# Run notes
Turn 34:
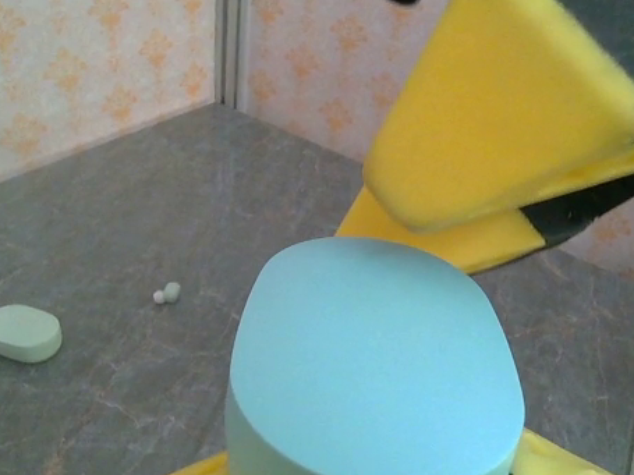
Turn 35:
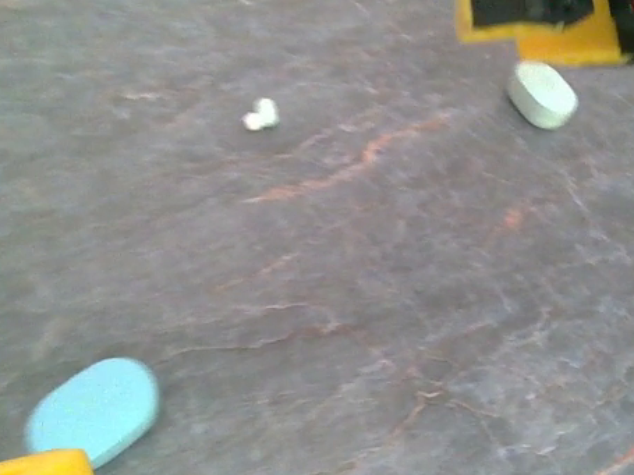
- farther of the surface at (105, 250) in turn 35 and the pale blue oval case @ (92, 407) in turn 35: The surface at (105, 250) in turn 35
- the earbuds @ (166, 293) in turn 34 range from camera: 523 mm
